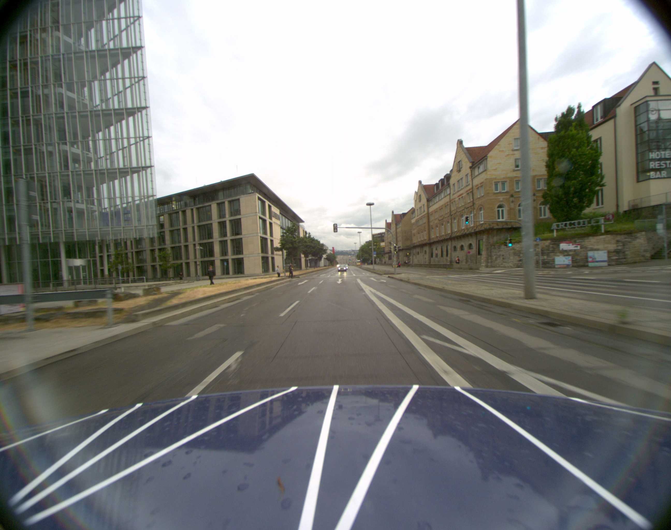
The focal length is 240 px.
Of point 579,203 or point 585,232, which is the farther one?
point 579,203

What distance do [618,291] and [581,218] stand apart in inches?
888

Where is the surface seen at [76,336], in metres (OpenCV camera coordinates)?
(-6.44, 1.70, 5.84)

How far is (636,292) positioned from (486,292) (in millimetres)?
6486

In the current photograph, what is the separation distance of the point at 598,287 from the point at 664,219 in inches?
584

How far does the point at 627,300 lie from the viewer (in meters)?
8.18

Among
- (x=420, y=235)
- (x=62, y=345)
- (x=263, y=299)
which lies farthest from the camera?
(x=420, y=235)

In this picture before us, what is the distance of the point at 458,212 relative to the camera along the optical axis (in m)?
41.9

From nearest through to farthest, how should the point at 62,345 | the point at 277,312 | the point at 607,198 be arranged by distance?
the point at 62,345, the point at 277,312, the point at 607,198

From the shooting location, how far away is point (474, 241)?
37222 millimetres

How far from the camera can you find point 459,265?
3406cm

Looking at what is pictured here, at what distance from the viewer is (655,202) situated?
2432cm

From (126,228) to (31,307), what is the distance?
31282 millimetres

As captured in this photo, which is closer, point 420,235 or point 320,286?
point 320,286

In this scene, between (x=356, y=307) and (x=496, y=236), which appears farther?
(x=496, y=236)

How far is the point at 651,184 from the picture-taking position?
24.2 m

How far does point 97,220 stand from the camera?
116ft

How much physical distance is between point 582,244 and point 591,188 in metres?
7.15

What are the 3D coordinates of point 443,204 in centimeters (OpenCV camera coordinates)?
(2192, -1289, 4842)

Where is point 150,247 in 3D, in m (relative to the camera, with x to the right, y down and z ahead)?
(-43.55, -4.64, 54.94)

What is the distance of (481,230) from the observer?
3487cm

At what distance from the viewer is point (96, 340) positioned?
5401mm

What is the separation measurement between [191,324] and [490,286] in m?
14.6
